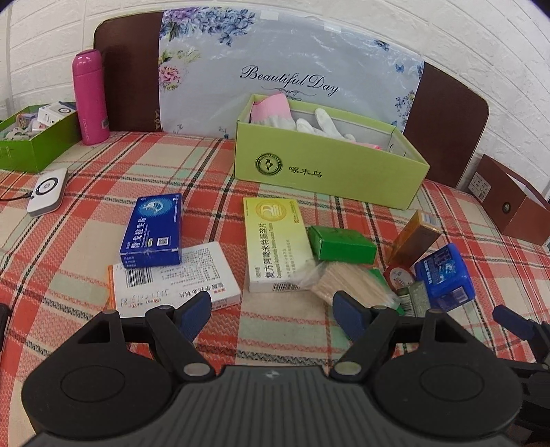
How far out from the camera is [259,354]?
0.625 ft

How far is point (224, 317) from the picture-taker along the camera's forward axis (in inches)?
8.30

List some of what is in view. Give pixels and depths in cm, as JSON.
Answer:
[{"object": "light-green box", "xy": [327, 172], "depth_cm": 33.4}, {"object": "toothpick bag", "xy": [351, 284], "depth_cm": 21.5}, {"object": "plaid tablecloth", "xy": [103, 213], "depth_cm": 26.7}]

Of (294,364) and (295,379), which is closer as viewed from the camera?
(295,379)

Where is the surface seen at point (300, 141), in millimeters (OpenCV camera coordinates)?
(36, -114, 304)

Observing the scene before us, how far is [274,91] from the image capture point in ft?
1.318

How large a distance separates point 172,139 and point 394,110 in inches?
16.54

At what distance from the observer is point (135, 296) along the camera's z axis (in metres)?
0.187

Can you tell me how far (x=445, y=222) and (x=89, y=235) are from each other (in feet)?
1.757

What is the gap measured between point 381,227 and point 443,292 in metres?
0.140

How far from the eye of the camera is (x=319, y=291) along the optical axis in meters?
0.214

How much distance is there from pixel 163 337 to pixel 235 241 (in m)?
0.203

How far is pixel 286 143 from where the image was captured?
30.8 centimetres

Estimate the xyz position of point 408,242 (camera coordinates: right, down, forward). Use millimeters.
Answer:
(150, 11, 252)

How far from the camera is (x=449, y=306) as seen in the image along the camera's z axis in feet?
0.733

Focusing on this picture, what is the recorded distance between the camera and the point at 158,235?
0.717 feet

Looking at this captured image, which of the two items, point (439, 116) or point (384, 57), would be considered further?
point (439, 116)

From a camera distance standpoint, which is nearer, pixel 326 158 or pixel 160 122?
pixel 326 158
